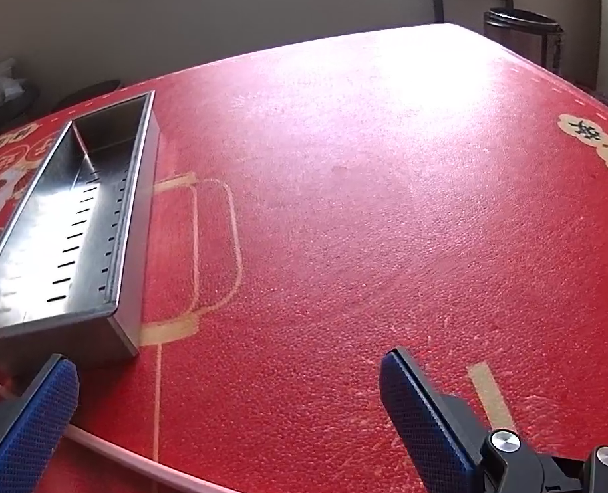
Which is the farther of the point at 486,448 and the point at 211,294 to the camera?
the point at 211,294

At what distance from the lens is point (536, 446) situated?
0.127 metres

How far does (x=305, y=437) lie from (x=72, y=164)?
323 millimetres

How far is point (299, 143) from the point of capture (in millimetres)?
316

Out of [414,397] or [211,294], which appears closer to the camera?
[414,397]

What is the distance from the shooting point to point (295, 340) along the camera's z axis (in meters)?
0.181

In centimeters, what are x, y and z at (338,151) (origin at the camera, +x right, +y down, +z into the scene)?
(2.7, -6.9, 29.9)

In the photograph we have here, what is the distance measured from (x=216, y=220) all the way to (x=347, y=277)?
0.314 ft

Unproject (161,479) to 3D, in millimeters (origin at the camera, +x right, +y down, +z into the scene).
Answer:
(-50, 89, 131)

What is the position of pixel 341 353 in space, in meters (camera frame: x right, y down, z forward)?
(0.017, 0.045, 0.173)

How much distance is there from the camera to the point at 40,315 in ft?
0.677

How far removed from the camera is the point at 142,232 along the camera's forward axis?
0.768 ft

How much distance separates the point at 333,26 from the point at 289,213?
117.8cm

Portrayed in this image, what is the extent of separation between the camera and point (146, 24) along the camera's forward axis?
1057 millimetres

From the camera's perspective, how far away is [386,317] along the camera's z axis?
18.4 centimetres

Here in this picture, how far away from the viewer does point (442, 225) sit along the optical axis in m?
0.226

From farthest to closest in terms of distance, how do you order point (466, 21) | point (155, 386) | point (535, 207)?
point (466, 21), point (535, 207), point (155, 386)

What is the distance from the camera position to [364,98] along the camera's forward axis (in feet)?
1.206

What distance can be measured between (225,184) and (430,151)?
151mm

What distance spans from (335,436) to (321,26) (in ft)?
4.273

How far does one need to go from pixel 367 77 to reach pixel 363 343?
0.323 meters

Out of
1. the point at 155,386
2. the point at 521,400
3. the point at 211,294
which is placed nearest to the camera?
the point at 521,400

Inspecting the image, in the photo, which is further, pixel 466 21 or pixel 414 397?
pixel 466 21
